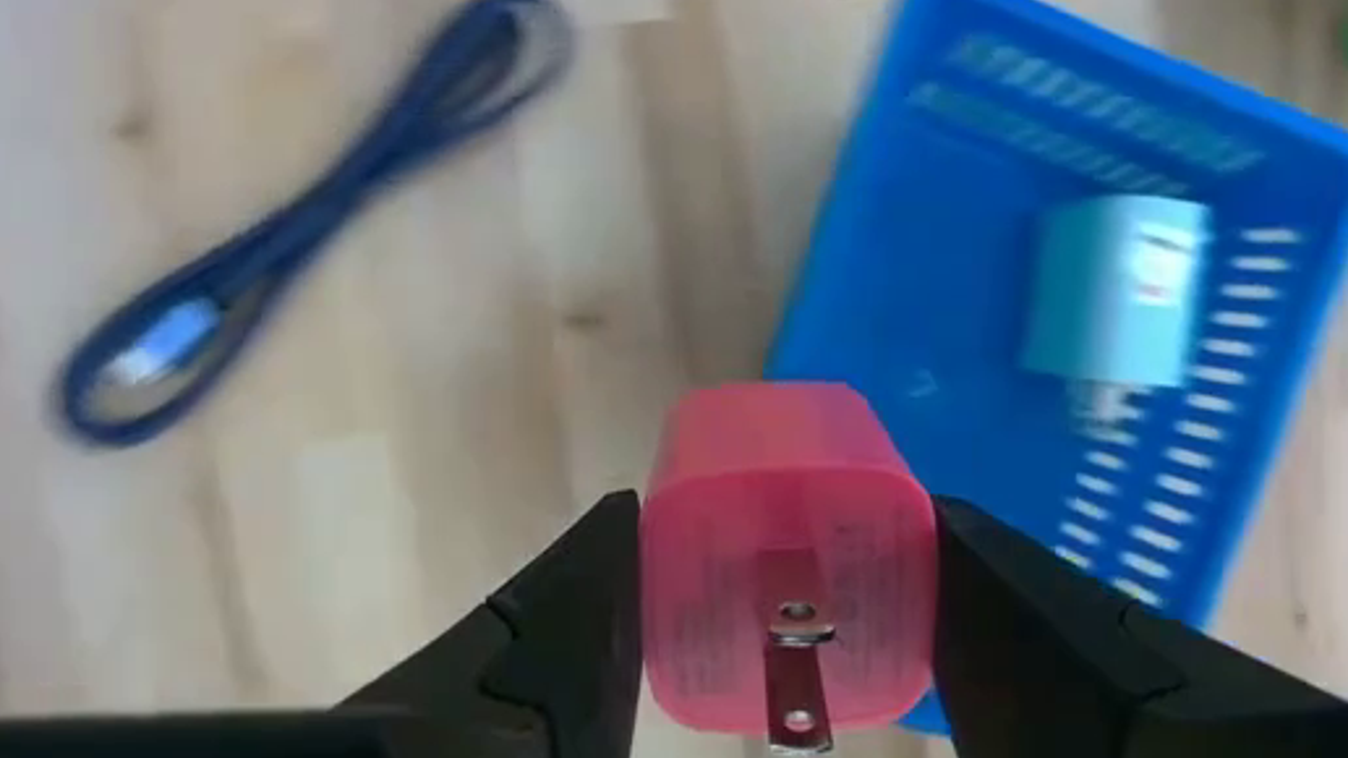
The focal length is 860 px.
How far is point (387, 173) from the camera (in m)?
0.21
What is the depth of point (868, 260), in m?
0.23
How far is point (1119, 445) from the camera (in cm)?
22.7
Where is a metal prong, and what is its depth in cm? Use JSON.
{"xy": [795, 675], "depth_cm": 8.8}
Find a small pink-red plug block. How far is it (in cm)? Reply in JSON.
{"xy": [785, 592], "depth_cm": 9.2}
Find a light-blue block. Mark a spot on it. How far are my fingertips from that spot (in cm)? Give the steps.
Where the fingertips would meet: at (796, 543), depth: about 10.9 cm
Light-blue block: at (1116, 288), depth: about 19.4 cm
Ahead = object depth - fingertip depth = 19.4 - 10.9 = 8.5 cm
Right of the fingertips: about 8.2 cm
Down from the fingertips: about -4.3 cm
Distance = sqrt(ahead^2 + right^2 + down^2) = sqrt(8.5^2 + 8.2^2 + (-4.3)^2) = 12.6 cm
